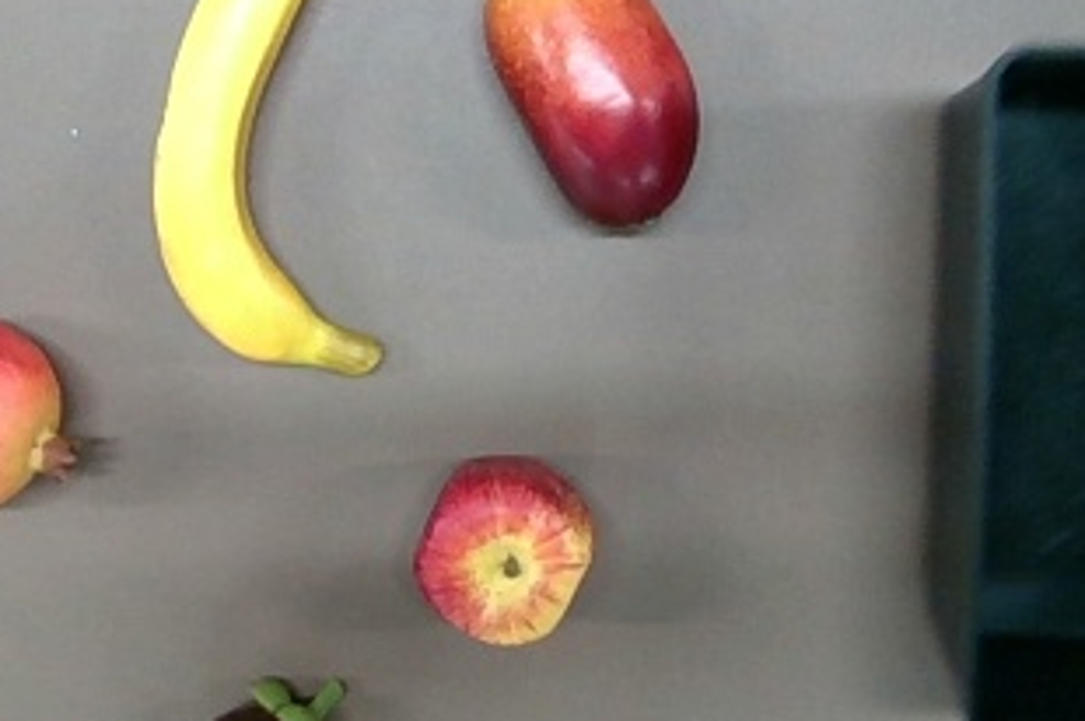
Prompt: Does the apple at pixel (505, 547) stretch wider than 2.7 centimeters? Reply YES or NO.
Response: YES

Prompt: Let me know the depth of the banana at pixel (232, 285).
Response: Roughly 52.5 centimeters

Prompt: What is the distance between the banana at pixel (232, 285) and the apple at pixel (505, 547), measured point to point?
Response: Roughly 14.4 centimeters

